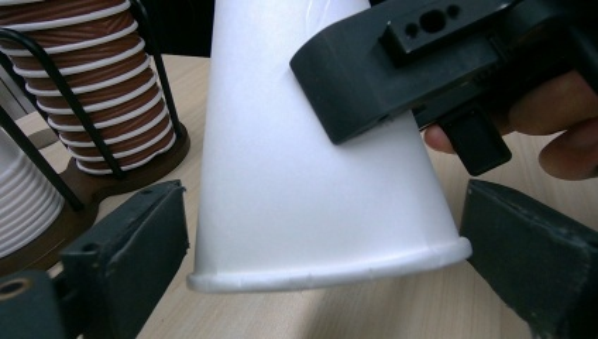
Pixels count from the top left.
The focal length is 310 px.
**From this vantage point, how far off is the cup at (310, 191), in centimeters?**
The camera is 7.0 centimeters from the cup at (310, 191).

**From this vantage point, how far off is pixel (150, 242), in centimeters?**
The camera is 7.1 centimeters from pixel (150, 242).

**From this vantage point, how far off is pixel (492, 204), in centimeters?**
The camera is 7.6 centimeters from pixel (492, 204).

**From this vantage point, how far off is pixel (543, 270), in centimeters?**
The camera is 6.2 centimeters from pixel (543, 270).

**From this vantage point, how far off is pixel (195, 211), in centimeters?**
The camera is 23.1 centimeters from pixel (195, 211).

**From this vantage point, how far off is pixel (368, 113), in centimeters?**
The camera is 6.4 centimeters from pixel (368, 113).

